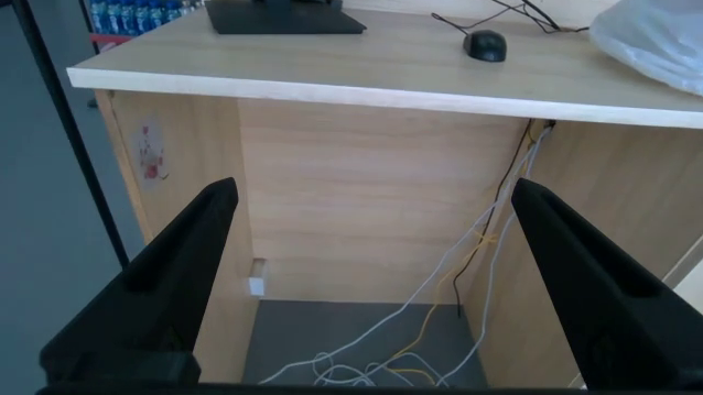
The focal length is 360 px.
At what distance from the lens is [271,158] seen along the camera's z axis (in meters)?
0.832

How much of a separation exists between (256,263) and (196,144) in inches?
20.50

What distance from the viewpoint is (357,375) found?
3.316ft

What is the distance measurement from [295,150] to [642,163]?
64.9 cm

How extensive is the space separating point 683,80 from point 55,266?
172.9 cm

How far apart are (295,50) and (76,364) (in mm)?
413

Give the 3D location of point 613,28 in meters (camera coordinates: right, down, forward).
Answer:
(0.357, -0.232, 0.490)

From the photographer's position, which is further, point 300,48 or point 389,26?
point 389,26

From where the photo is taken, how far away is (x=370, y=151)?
83.6cm

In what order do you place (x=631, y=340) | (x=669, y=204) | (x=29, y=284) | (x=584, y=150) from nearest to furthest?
(x=631, y=340) → (x=669, y=204) → (x=584, y=150) → (x=29, y=284)

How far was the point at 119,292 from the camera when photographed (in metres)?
0.080

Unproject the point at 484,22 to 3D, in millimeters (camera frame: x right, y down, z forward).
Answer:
(242, -319, 657)

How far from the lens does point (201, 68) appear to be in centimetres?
33.9

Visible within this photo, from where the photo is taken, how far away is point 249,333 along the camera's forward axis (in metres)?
1.046

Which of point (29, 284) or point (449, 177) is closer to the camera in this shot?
point (449, 177)

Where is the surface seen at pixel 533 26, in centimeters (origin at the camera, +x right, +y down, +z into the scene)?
(33.7, -31.6, 66.4)

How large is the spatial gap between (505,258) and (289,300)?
26.17 inches

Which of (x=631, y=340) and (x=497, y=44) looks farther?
(x=497, y=44)

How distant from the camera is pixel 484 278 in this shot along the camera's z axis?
3.468 feet

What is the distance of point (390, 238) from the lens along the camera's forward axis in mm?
1014

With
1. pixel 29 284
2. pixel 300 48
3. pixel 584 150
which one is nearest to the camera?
pixel 300 48

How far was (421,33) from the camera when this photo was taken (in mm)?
548

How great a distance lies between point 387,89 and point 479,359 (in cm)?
100.6
